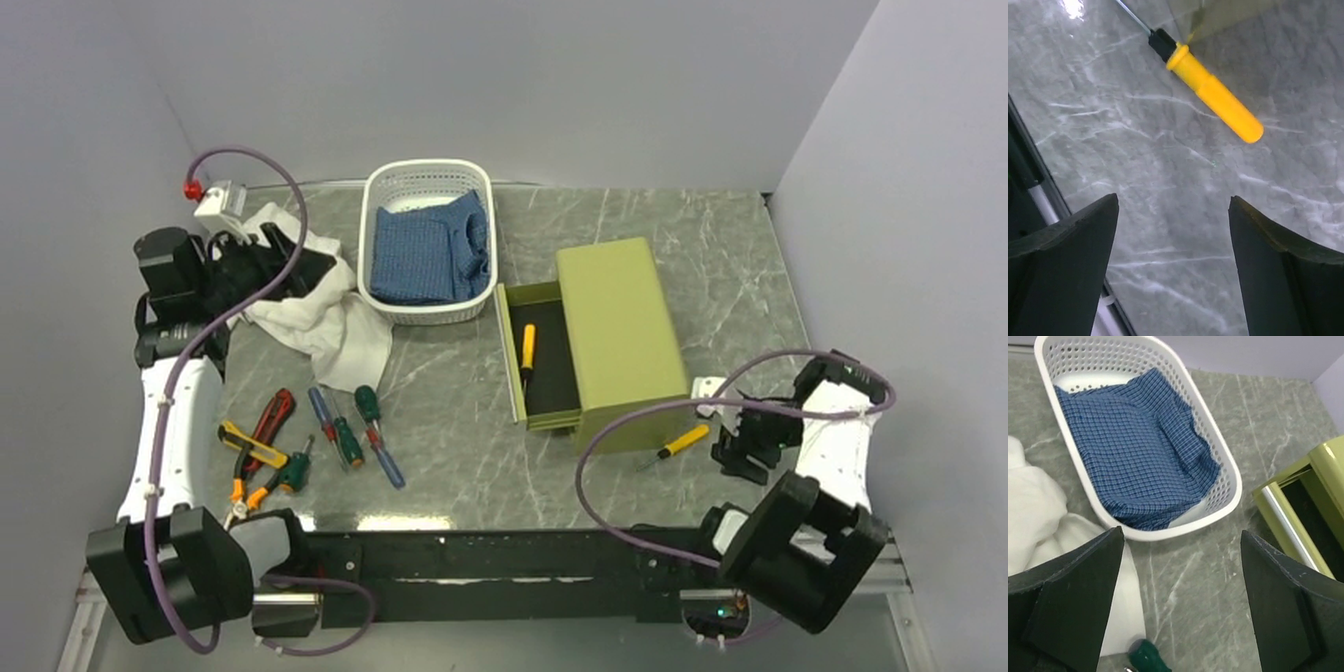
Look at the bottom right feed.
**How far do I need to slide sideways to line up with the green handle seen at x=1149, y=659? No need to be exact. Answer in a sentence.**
The lateral shift required before the jaws line up with the green handle seen at x=1149, y=659 is 46 mm to the left.

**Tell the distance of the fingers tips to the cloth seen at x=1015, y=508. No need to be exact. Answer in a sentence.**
The Euclidean distance from the gripper fingertips to the cloth seen at x=1015, y=508 is 245 mm.

